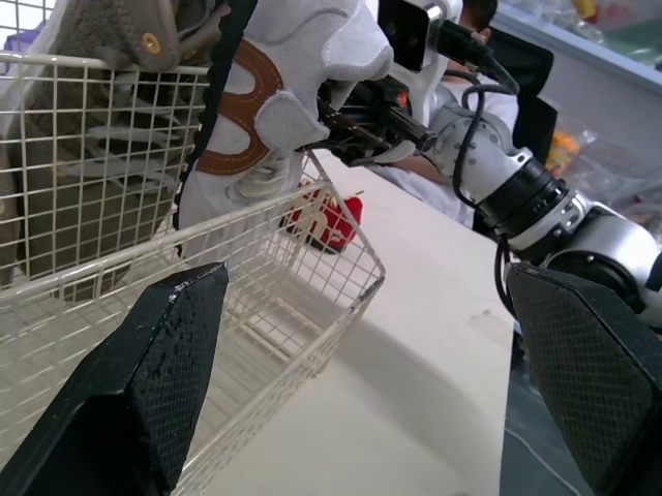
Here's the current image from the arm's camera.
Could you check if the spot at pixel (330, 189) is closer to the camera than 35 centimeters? Yes
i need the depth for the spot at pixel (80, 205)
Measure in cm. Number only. 21.8
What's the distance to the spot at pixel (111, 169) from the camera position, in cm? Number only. 21.9
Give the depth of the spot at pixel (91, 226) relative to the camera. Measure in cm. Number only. 23.2
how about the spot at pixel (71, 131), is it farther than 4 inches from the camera Yes
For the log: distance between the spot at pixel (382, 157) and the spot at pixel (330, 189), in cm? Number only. 4.6
